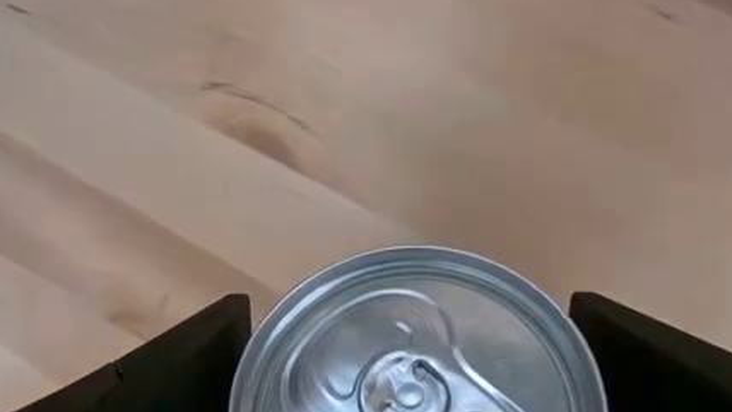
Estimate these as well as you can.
Q1. Which is closer: the red can at pixel [419, 390], the spot at [262, 67]? Answer in a sentence.
A1. Of the red can at pixel [419, 390] and the spot at [262, 67], the one in front from the camera's view is the red can at pixel [419, 390].

Q2. The spot at [580, 233] is how far from the camera (cm)? Answer in a sentence.
A2. The spot at [580, 233] has a depth from the camera of 15.1 centimeters.

Q3. how far away is the spot at [219, 409] from the camera in this shot
(Unit: cm) Answer in a sentence.
A3. The estimated depth of the spot at [219, 409] from the camera is 8.6 centimeters.

Q4. What's the distance from my viewpoint to the spot at [722, 38] (cm)? Answer in a sentence.
A4. The range from the camera to the spot at [722, 38] is 12.9 centimeters.

Q5. Nearer to camera: the spot at [348, 361], or the spot at [695, 23]? Answer in a sentence.
A5. From the camera's viewpoint, the closer of the spot at [348, 361] and the spot at [695, 23] is the spot at [348, 361].

